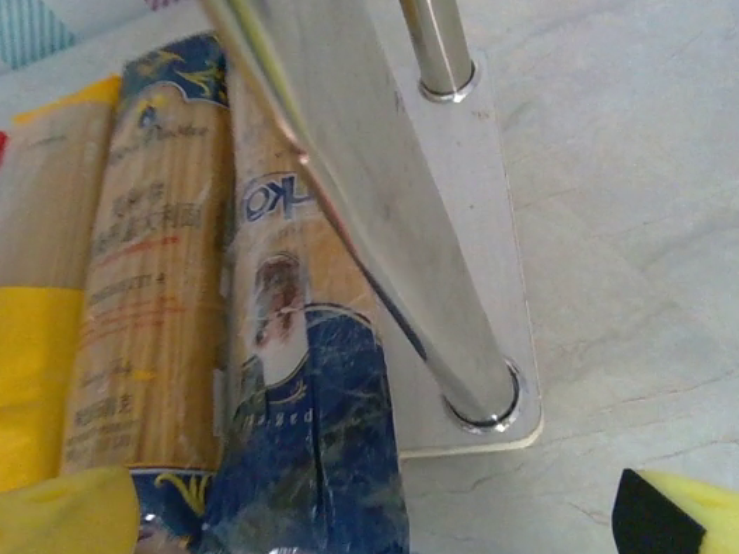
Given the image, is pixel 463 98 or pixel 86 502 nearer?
pixel 86 502

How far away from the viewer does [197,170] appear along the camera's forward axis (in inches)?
10.79

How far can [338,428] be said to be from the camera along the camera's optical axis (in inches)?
7.20

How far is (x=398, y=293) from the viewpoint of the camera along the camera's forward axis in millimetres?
99

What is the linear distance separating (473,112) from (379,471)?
17.3cm

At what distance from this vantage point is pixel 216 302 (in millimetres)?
242

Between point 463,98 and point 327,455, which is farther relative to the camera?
point 463,98

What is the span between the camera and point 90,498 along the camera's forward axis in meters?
0.078

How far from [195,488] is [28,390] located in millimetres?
104

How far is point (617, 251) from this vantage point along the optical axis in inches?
10.96

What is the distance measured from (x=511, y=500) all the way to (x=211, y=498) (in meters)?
0.133

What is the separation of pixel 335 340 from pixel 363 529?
0.215 feet

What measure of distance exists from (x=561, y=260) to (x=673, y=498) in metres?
0.221

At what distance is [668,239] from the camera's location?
0.895 feet

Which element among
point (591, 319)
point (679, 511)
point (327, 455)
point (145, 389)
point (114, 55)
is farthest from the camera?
point (114, 55)

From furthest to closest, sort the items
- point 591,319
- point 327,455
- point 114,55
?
point 114,55
point 591,319
point 327,455

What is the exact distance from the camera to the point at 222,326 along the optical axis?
9.42 inches

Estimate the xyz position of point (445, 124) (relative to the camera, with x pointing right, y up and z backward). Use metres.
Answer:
(0.036, 0.073, -0.267)

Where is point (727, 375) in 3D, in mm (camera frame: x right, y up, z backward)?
(157, -43, -238)

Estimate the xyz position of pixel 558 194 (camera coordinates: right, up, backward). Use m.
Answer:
(0.104, 0.045, -0.304)

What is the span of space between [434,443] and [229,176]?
16.5 cm

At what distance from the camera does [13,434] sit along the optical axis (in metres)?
0.237
